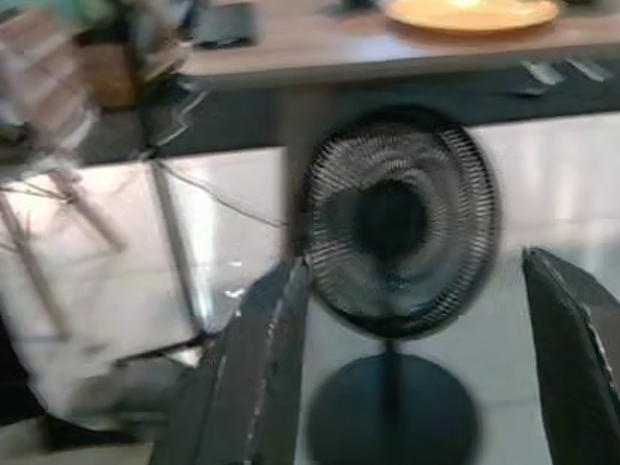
1. depth from camera for the point at (160, 177)
[cm] Answer in a sentence.
The picture puts the point at (160, 177) at a depth of 97.9 centimetres.
2. Camera-to-point at (3, 113) range in cm? Answer in a sentence.
The camera sees the point at (3, 113) at a depth of 106.0 centimetres.
3. Compute the norm of the vector from the point at (3, 113) to the point at (391, 379). [cm] Answer in a sentence.
A straight line from the point at (3, 113) to the point at (391, 379) would be 77.3 centimetres long.
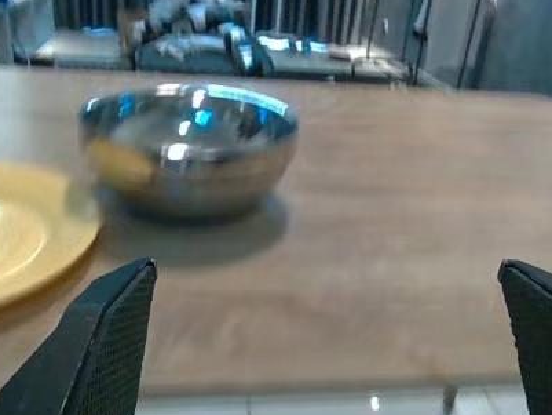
4. depth from camera for the point at (241, 327)
[cm] Answer in a sentence.
The picture puts the point at (241, 327) at a depth of 31.0 centimetres.
5. Camera-to-point at (264, 328) range in cm? Answer in a sentence.
The camera sees the point at (264, 328) at a depth of 31.1 centimetres.
6. Compute the norm of the vector from the point at (32, 403) to the point at (431, 226). [cm] Answer in a sentence.
A straight line from the point at (32, 403) to the point at (431, 226) would be 41.2 centimetres long.
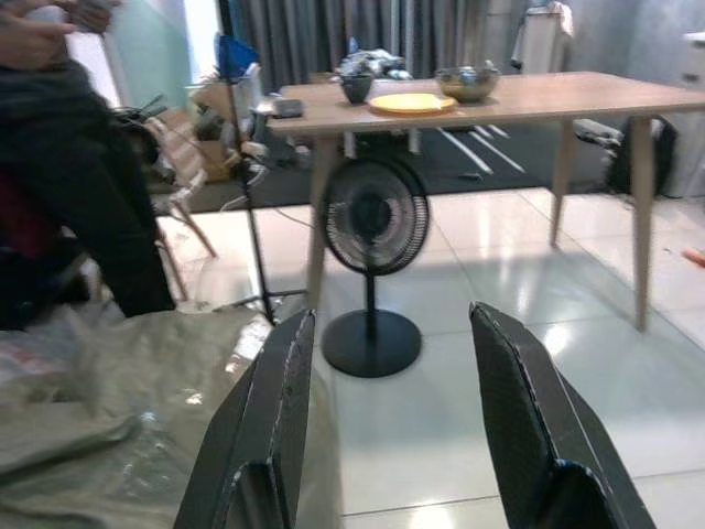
7. depth from camera for the point at (116, 484)
[cm] Answer in a sentence.
The picture puts the point at (116, 484) at a depth of 58.2 centimetres.
8. Camera-to-point at (64, 452) range in cm? Answer in a sentence.
The camera sees the point at (64, 452) at a depth of 60.1 centimetres.
9. Compute the norm of the vector from the point at (351, 180) to the point at (131, 194). [cm] Answer in a sentence.
A straight line from the point at (351, 180) to the point at (131, 194) would be 51.8 centimetres long.
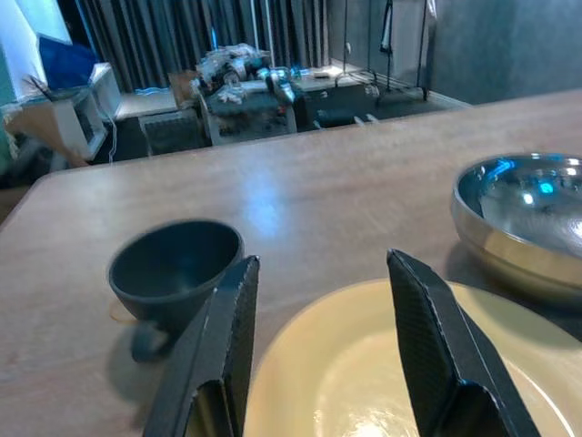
10. depth from camera for the point at (529, 323)
[cm] Answer in a sentence.
The picture puts the point at (529, 323) at a depth of 24.1 centimetres.
11. Camera-to-point at (233, 238) range in cm? Answer in a sentence.
The camera sees the point at (233, 238) at a depth of 27.5 centimetres.
12. Compute the norm of the vector from the point at (274, 152) to the point at (529, 323). [cm] Answer in a sentence.
A straight line from the point at (274, 152) to the point at (529, 323) would be 44.4 centimetres long.
